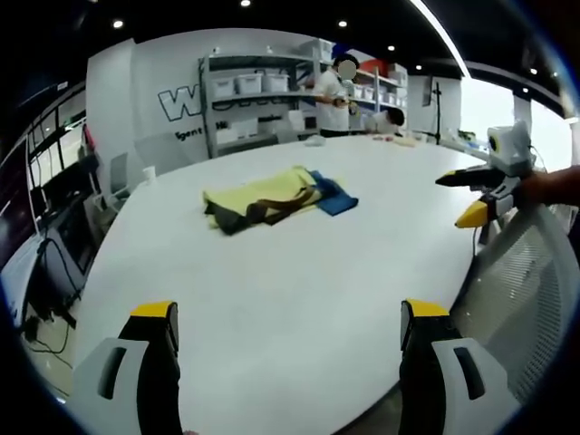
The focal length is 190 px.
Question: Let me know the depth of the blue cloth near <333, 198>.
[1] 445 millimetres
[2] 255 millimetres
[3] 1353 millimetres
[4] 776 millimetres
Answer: 1

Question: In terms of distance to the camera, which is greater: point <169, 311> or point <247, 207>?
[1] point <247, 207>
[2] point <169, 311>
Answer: 1

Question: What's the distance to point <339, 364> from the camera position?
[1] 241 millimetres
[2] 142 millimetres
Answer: 2

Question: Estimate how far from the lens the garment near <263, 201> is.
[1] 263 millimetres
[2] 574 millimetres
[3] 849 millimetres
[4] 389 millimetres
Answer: 4

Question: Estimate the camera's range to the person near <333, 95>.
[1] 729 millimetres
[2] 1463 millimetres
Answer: 2

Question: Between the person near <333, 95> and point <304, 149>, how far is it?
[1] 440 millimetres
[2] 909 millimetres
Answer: 2

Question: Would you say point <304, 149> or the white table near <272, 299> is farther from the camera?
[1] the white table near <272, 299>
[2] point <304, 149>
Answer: 2

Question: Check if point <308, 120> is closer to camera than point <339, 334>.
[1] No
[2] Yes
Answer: 1

